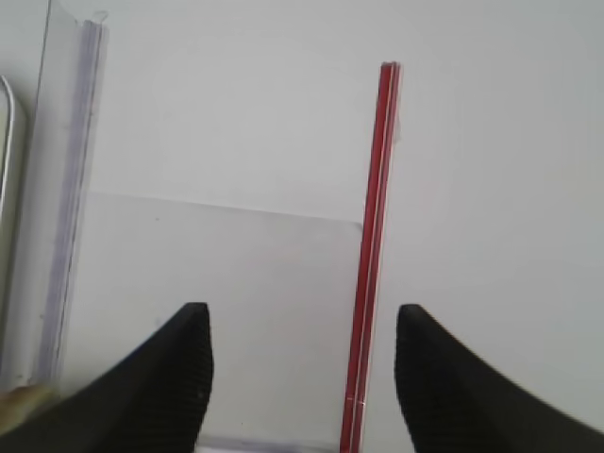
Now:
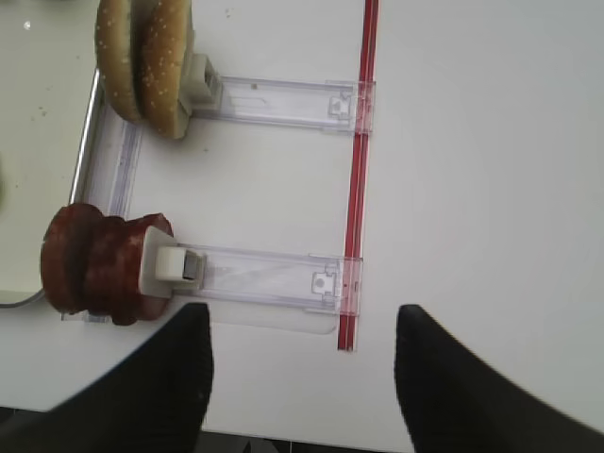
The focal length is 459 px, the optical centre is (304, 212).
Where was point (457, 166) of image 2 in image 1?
out of view
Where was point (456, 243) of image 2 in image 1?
out of view
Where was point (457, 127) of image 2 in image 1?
out of view
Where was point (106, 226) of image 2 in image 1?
out of view
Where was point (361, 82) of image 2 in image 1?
[344, 449]
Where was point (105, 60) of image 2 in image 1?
out of view
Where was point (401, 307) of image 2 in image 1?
on the gripper
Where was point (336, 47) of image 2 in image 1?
[310, 393]
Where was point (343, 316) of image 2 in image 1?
out of view
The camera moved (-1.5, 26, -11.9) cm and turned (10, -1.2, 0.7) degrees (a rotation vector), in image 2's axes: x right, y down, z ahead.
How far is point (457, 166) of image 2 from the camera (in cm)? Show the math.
In image 1: out of view, so can't triangulate
Estimated depth ≈ 32.3 cm
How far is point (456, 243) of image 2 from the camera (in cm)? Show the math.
In image 1: out of view, so can't triangulate
Estimated depth ≈ 31.1 cm
